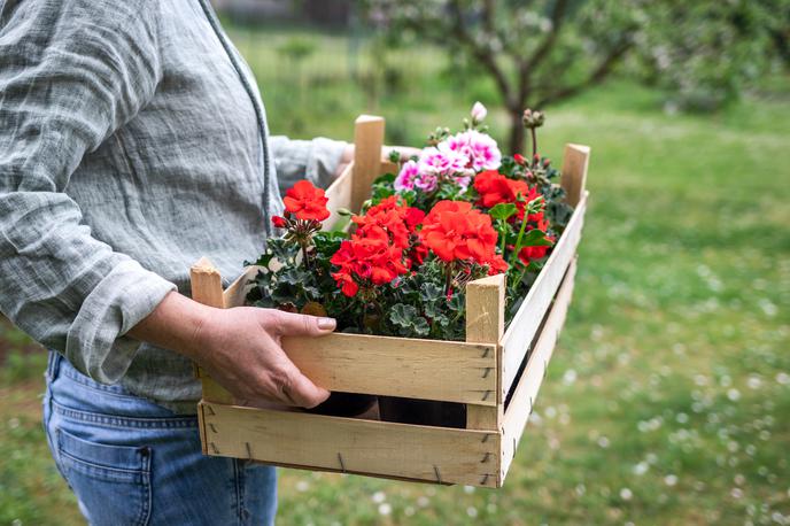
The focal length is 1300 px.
Query: Camera-to-wooden plank located at (353, 445) range in metres? A rough figure will do. Digits only.
Result: 1.3
Query: Is the wooden crate located at (409, 368) more than 0.74 m wide, edge to edge?
Result: Nope.
Query: wondering how long the wooden plank located at (353, 445) is
Give it in metres. A rough figure will do. Digits only.
Result: 0.3
Query: How much distance lies between the crate corner post located at (489, 334) and the wooden plank located at (353, 445), point to point in metres? A rough figure will do. Digits only.
Result: 0.2
Query: Can the hand, opened 0.02 m, get around the crate corner post located at (489, 334)?
Result: Nope.
